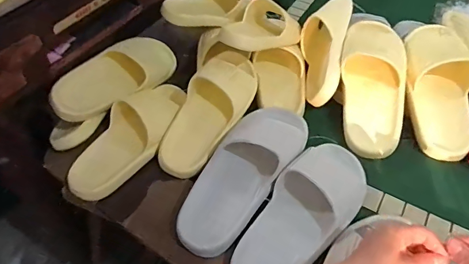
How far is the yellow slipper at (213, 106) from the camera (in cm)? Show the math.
Edges: (246, 58), (163, 170)
Actual span across the line of sight ≈ 22.9 cm
Span in pixels = √((246 - 163)² + (170 - 58)²) = 139 px
Focal length ≈ 380 px
Distance = focal length · actual span / span in pixels = 380 · 22.9 / 139 = 62.6 cm
